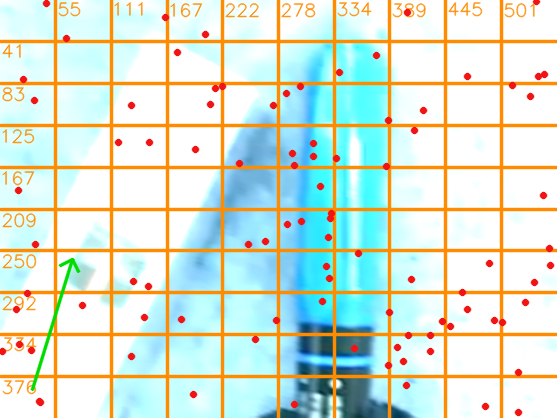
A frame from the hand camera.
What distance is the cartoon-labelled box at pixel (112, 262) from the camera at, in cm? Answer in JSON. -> {"result_cm": 12.3}
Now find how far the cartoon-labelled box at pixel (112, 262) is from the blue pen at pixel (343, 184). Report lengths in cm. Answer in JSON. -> {"result_cm": 3.8}
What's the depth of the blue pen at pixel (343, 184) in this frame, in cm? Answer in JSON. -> {"result_cm": 12.4}
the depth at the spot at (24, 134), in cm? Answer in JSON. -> {"result_cm": 14.0}
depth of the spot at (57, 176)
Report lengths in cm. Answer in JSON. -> {"result_cm": 13.9}
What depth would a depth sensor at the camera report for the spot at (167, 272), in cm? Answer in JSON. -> {"result_cm": 12.4}
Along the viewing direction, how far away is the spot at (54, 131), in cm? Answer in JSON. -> {"result_cm": 13.9}
